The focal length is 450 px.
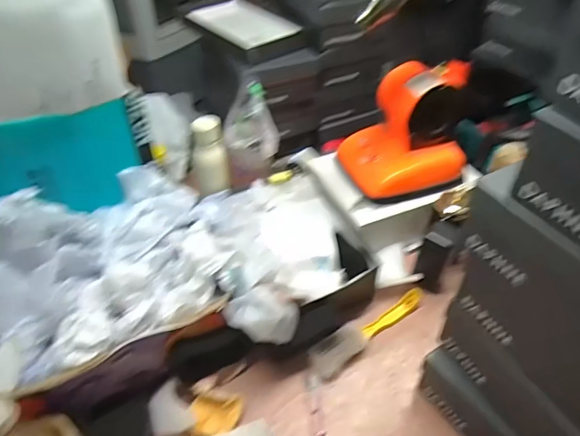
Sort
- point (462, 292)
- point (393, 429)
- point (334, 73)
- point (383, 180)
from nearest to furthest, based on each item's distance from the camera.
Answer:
point (462, 292) → point (393, 429) → point (383, 180) → point (334, 73)

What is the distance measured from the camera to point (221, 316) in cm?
67.1

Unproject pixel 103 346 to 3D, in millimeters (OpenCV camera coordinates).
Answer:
(-252, 173, 608)

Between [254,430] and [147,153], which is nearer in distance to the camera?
[254,430]

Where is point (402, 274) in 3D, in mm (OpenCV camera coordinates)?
(213, 106, 852)

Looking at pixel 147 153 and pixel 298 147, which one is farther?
pixel 298 147

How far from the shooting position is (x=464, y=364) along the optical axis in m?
0.612

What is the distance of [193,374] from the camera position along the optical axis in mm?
755

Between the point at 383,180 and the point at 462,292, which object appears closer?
the point at 462,292

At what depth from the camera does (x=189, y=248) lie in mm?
699

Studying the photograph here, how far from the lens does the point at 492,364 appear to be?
55.7cm

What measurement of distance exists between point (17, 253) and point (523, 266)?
26.72 inches

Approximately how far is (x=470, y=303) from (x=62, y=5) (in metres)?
0.642

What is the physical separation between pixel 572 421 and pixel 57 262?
699 mm

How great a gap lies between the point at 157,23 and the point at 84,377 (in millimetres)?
1929

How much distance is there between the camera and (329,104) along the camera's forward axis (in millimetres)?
1040

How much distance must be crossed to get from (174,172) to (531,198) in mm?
767

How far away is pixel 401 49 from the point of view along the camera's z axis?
3.178ft

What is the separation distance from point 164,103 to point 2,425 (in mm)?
674

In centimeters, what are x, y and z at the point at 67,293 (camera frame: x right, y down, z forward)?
(-32.0, 10.8, 65.0)

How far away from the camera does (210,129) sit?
34.06 inches

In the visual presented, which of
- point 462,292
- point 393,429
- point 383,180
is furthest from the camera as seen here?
point 383,180

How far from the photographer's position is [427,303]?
0.791 metres
